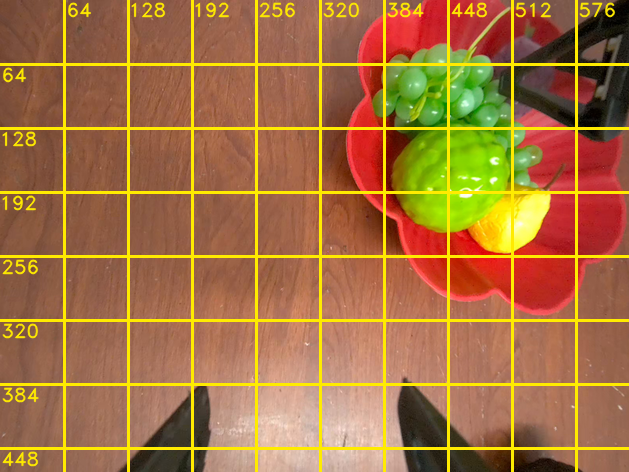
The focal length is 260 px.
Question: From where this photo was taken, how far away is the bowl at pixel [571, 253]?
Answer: 22.2 centimeters

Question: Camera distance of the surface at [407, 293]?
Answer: 23.1 centimeters

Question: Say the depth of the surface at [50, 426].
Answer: 16.3 centimeters

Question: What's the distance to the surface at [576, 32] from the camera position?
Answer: 18.7 centimeters

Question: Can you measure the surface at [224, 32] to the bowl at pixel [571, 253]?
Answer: 33.9 centimeters

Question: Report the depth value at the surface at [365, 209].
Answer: 23.5 centimeters

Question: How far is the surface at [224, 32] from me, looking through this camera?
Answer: 23.3 centimeters

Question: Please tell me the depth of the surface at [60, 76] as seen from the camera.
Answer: 19.8 centimeters

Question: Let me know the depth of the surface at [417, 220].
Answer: 21.9 centimeters

